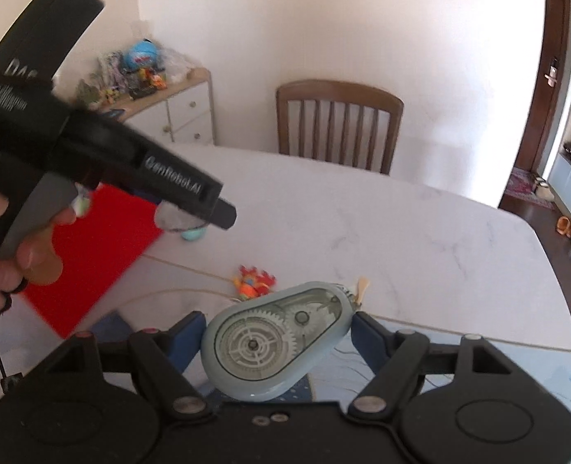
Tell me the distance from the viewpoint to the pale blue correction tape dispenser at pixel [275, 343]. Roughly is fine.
About 13 cm.
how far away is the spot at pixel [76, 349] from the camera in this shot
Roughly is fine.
About 7 cm.
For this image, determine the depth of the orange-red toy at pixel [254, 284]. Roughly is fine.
About 30 cm.
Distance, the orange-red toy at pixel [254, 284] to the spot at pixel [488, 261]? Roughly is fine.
About 30 cm.
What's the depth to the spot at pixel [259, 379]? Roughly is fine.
About 11 cm.
